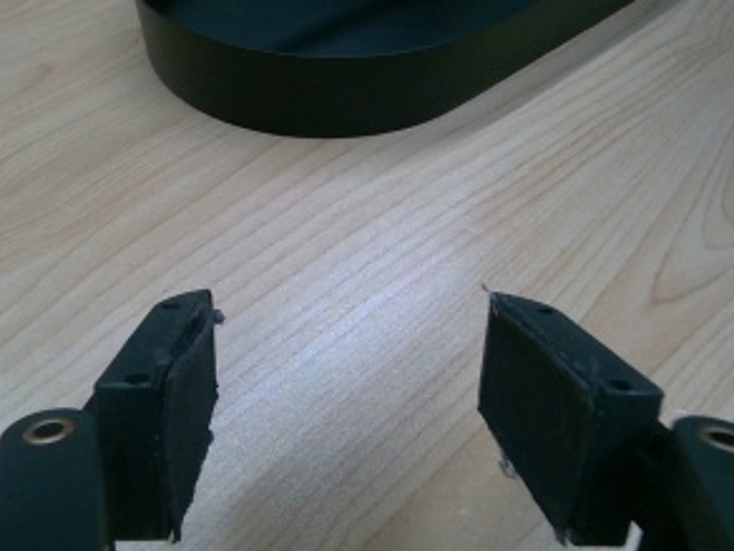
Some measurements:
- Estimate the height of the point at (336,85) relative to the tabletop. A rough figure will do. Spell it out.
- Two centimetres
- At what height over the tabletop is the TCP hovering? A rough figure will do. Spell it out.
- Three centimetres
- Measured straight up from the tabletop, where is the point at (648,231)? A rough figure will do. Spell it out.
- Zero centimetres
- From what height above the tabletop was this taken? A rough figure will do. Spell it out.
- Twelve centimetres
